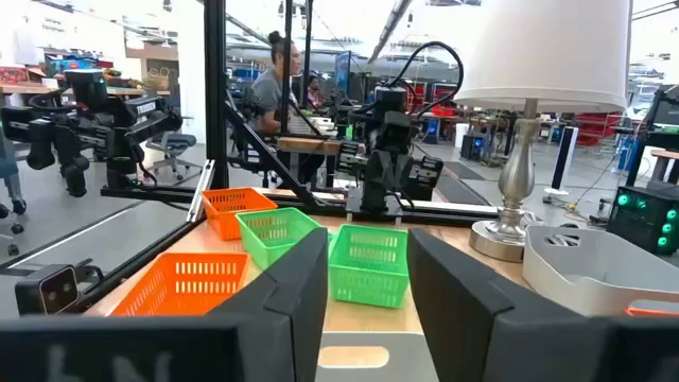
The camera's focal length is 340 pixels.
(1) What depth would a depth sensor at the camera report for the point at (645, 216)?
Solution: approx. 108 in
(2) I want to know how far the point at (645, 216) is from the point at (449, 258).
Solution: approx. 142 in
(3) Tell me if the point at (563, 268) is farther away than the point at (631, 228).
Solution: no
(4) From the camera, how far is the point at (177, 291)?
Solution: approx. 16 in
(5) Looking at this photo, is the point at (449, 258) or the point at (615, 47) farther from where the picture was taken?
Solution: the point at (615, 47)
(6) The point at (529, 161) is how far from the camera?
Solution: approx. 24 in
